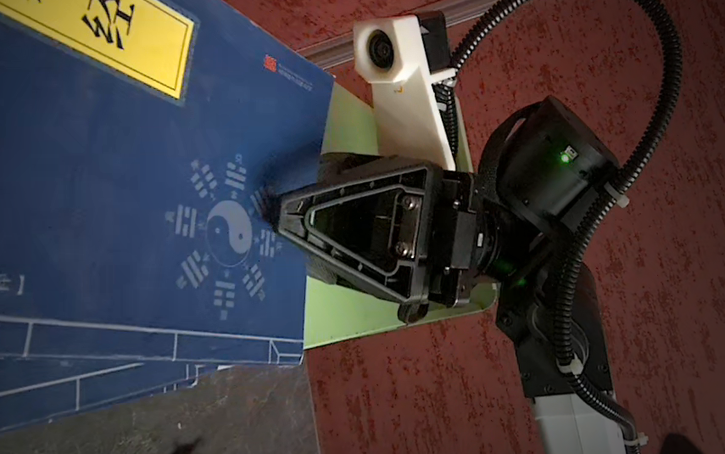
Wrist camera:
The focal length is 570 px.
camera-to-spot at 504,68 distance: 86.1 cm
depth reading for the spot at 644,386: 78.9 cm
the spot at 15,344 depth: 17.4 cm
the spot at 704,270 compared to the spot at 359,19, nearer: the spot at 704,270
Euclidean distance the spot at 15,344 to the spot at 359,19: 78.8 cm
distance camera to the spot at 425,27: 29.2 cm
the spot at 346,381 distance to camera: 96.5 cm
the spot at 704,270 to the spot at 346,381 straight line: 56.2 cm
